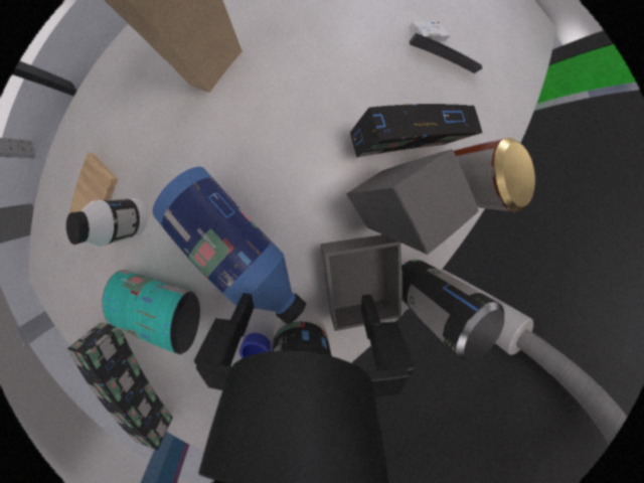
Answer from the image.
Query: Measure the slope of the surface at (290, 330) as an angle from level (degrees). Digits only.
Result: 90
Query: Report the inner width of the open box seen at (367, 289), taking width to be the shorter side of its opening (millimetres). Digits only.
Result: 66
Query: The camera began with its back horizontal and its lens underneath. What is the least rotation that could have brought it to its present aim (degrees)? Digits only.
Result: 12
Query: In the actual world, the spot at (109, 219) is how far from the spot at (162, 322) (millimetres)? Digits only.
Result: 114
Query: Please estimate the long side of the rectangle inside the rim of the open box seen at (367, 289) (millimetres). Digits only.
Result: 76
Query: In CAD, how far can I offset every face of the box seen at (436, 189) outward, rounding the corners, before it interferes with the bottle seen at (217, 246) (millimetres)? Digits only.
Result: 84
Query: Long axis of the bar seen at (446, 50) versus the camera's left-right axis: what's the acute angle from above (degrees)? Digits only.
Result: 5
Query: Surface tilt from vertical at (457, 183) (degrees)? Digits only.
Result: 90
